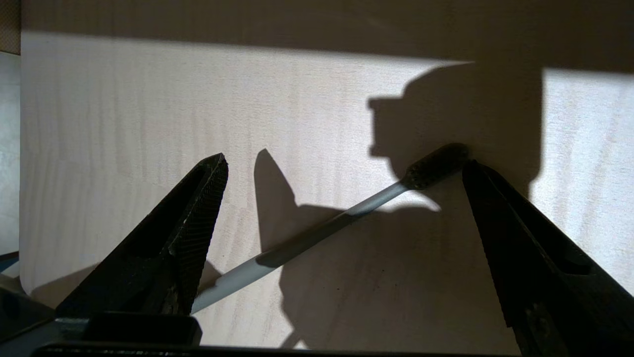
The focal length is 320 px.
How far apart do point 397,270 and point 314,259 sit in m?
0.039

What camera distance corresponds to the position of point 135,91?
0.181 metres

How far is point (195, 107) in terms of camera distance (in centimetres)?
16.8

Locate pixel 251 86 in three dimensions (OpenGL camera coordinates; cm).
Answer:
(-3.3, 4.6, -15.6)

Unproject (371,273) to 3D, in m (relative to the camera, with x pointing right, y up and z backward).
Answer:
(0.024, -0.043, -0.145)

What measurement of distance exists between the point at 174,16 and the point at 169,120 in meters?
0.054

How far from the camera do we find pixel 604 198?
0.368 feet

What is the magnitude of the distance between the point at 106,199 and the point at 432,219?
0.631 ft

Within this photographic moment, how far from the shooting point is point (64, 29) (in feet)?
0.637

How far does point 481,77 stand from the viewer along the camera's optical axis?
0.121 m

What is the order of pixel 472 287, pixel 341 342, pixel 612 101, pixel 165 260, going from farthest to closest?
pixel 341 342 > pixel 472 287 > pixel 612 101 > pixel 165 260

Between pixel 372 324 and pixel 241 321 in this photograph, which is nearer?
pixel 372 324

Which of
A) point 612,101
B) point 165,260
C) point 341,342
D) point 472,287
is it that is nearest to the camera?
point 165,260

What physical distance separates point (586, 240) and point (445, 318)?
0.200ft

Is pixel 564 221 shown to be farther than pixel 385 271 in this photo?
No

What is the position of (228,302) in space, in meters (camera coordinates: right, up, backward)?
(-0.050, -0.068, -0.175)

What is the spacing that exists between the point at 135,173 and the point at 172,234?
0.131 metres

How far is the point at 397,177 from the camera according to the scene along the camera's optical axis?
5.39 inches

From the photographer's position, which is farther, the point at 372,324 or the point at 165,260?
the point at 372,324

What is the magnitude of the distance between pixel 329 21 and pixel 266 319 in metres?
0.150

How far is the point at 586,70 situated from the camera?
0.360ft

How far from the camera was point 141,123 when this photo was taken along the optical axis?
18.2 centimetres

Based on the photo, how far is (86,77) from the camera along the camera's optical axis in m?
0.192
